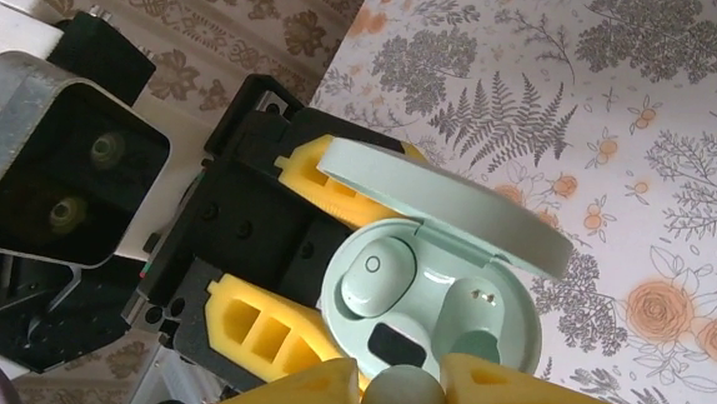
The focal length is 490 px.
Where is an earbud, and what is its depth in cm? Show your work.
Location: (380, 274)
Opposite edges: (351, 311), (404, 244)
Apparent size = √((404 - 351)² + (311 - 244)²) = 85 px
Real size ≈ 2.1 cm
Depth = focal length × real size / apparent size = 490 × 2.1 / 85 = 12.1 cm
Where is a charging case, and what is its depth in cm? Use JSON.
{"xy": [466, 304], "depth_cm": 11.6}
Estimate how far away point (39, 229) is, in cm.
11.4
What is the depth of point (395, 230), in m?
0.128
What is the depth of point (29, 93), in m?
0.106
